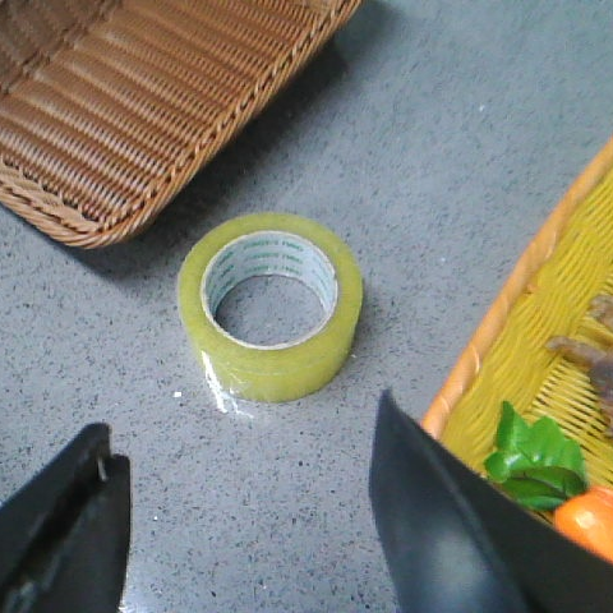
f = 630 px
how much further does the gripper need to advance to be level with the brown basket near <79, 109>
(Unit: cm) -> 42.3
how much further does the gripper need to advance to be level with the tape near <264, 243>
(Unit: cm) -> 28.9
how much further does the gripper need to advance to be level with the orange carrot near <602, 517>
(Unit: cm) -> 14.4
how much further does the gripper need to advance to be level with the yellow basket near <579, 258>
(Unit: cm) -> 27.0
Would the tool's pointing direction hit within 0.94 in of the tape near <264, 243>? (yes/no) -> no
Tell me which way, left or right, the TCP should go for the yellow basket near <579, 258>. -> right
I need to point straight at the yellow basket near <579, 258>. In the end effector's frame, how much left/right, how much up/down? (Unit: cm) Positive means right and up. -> [20.4, -4.5]
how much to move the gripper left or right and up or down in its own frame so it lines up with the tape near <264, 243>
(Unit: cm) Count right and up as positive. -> [1.5, -4.1]
